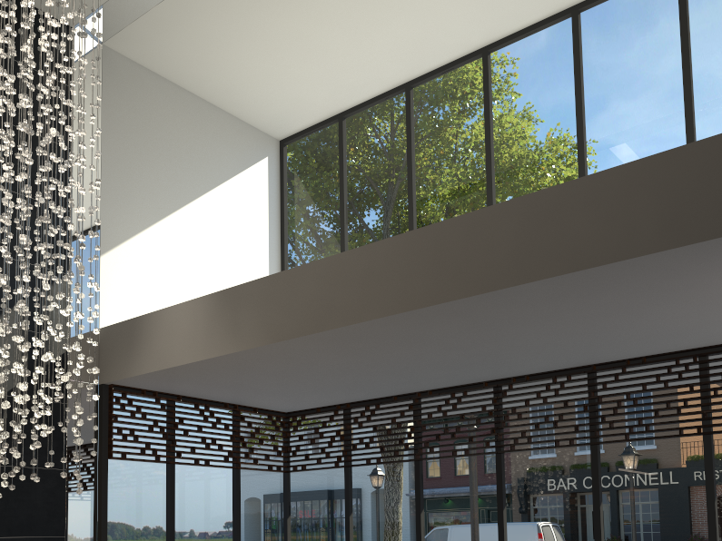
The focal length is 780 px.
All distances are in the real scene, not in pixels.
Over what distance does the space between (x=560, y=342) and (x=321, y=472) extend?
10.9 feet

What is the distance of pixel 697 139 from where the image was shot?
6.50m

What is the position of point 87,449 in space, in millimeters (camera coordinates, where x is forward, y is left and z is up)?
(6516, 2340, -1493)

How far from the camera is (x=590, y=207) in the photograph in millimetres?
4314

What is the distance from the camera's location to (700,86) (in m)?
6.61

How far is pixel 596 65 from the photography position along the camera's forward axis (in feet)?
23.8

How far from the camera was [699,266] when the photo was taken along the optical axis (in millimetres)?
4223

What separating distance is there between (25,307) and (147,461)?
2568 millimetres

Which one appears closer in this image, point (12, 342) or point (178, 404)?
point (12, 342)

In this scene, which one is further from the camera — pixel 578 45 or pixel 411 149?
pixel 411 149

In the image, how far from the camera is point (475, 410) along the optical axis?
7.05 metres

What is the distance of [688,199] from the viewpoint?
4.00 m

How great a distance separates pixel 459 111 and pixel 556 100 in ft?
3.28

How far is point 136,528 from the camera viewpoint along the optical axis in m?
6.66

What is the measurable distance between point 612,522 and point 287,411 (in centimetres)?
370

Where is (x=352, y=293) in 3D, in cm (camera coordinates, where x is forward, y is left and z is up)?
(520, 5, -15)

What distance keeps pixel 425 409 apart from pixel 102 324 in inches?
120

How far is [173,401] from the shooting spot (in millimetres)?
7288

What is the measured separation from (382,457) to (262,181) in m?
3.45

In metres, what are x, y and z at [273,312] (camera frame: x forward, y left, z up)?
(5.62, 0.61, -0.29)

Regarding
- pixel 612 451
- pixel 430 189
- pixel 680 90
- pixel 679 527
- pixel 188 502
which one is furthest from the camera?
pixel 430 189

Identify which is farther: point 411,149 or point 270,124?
point 270,124

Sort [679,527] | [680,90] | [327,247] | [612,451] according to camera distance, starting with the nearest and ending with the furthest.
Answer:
[679,527]
[612,451]
[680,90]
[327,247]
